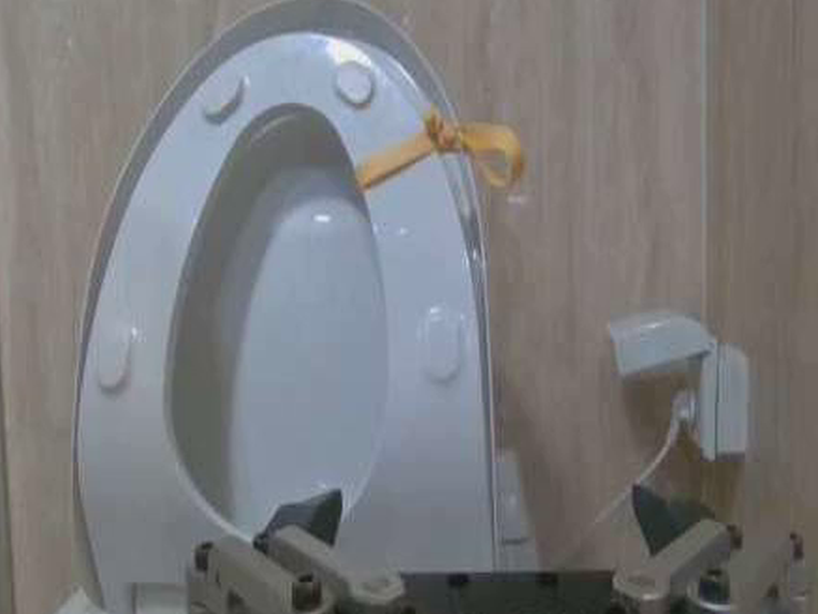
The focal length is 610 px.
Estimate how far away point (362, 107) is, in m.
0.51
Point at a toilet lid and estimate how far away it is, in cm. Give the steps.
Location: (283, 326)
Opposite edges: (87, 313), (481, 287)
Apparent size = sqrt((481 - 87)^2 + (313 - 287)^2) = 395 px
Real size: about 33.9 cm
Distance = focal length * real size / apparent size = 610 * 33.9 / 395 = 52.4 cm
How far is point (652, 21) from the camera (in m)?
0.79
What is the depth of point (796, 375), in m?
0.57
